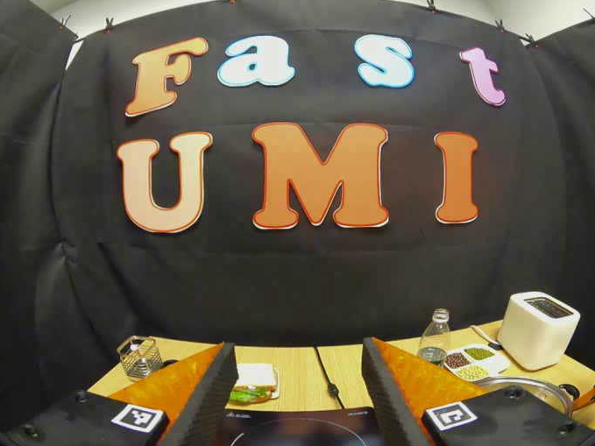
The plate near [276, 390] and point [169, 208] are 58.3 centimetres apart.
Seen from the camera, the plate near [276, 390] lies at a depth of 48.6 centimetres.
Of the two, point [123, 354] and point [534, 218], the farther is point [534, 218].
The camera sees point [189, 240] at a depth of 72.2 centimetres.
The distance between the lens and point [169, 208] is 71.5 centimetres.
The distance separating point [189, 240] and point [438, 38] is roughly 113.1 centimetres.
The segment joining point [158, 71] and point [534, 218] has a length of 136.9 centimetres.
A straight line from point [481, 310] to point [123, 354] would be 98.3 centimetres long.
